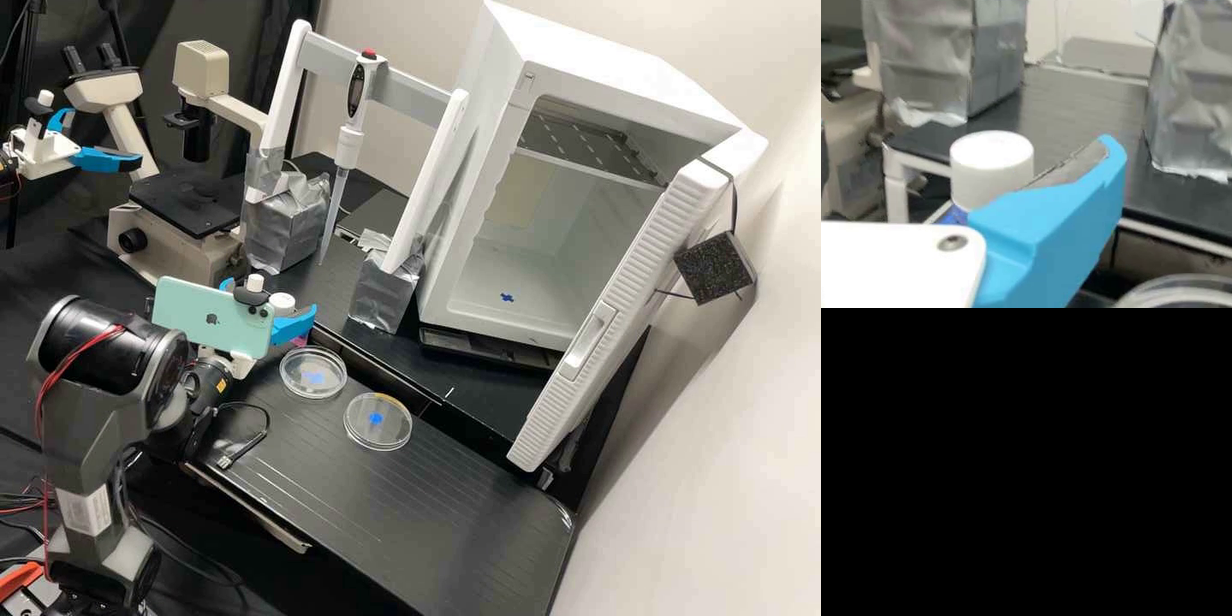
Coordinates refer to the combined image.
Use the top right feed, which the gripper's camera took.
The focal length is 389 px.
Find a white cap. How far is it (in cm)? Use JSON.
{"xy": [992, 165], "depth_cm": 18.4}
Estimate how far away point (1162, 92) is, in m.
0.252
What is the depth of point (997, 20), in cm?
32.1
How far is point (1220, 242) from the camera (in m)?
0.206
